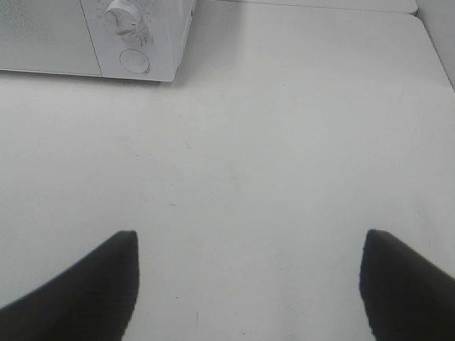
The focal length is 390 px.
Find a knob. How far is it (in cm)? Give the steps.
Position in the image: (123, 14)
Edge pixels: (109, 24), (139, 9)
Apparent size = sqrt((139 - 109)^2 + (24 - 9)^2) = 34 px
Actual size: about 3.7 cm
Distance = focal length * actual size / apparent size = 390 * 3.7 / 34 = 42.4 cm
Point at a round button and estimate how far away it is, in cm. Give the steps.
Position in the image: (134, 61)
Edge pixels: (120, 61), (148, 61)
Apparent size = 148 - 120 = 28 px
Actual size: about 3.4 cm
Distance = focal length * actual size / apparent size = 390 * 3.4 / 28 = 47.4 cm
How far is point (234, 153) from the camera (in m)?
0.46
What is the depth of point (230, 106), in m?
0.52
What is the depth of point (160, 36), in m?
0.46
